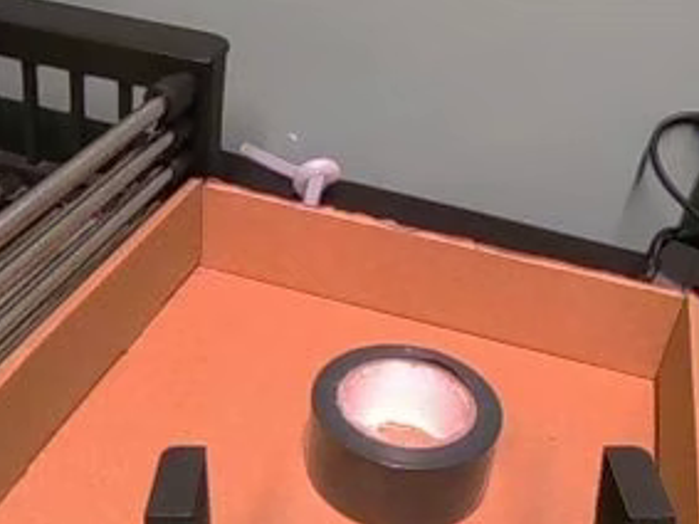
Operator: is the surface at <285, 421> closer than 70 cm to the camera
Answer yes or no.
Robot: Yes
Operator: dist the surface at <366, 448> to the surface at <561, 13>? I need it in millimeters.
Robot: It comes to 236 mm.
